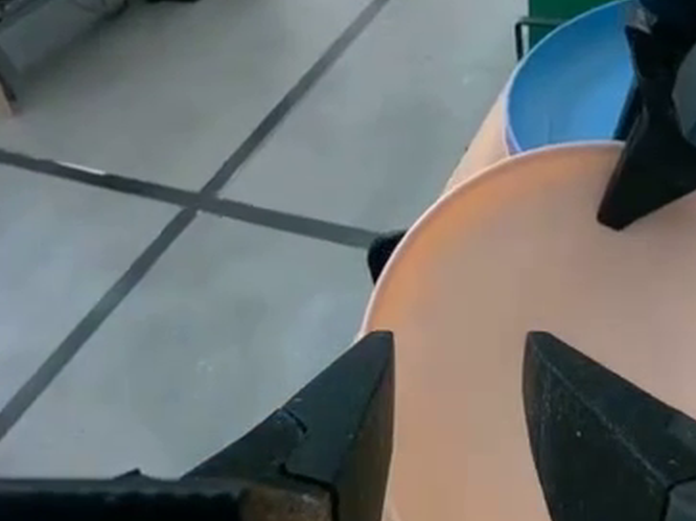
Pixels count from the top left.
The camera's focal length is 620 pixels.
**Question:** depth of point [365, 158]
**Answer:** 2.07 m

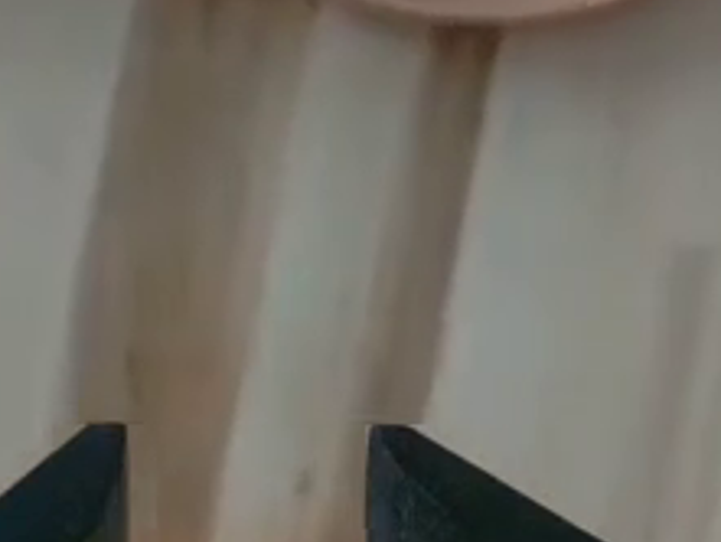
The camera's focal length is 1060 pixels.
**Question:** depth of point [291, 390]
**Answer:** 0.25 m

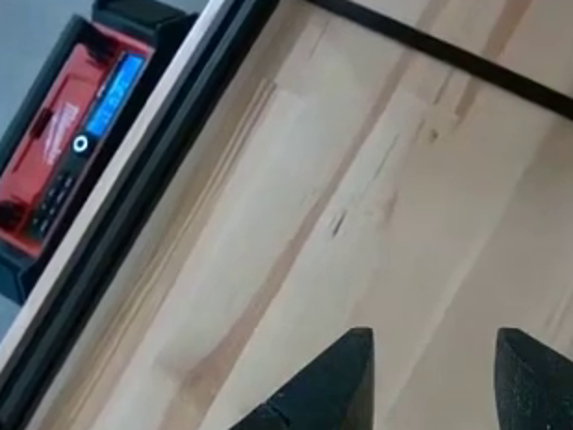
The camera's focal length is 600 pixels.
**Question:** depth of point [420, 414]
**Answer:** 0.30 m

